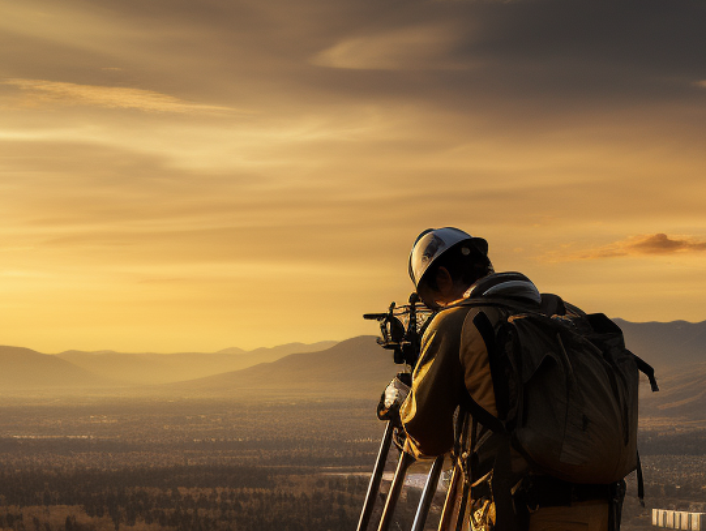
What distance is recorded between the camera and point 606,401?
4991 millimetres

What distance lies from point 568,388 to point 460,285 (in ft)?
2.91

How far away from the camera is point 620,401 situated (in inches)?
199

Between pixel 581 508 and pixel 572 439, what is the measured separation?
367mm

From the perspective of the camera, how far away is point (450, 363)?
4988 mm

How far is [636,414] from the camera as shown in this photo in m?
5.24

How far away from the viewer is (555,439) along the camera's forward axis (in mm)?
4895

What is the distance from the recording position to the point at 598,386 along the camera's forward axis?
197 inches

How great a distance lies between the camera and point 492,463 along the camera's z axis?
492 centimetres

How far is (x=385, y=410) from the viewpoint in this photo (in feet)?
18.3

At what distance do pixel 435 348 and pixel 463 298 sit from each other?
12.4 inches

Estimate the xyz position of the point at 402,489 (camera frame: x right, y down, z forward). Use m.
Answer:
(0.28, 1.27, 6.14)

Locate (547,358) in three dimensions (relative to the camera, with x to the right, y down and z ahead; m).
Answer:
(0.84, 0.42, 4.96)

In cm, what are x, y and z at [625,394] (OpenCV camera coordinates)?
(121, 60, 511)

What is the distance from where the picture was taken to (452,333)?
16.5 ft
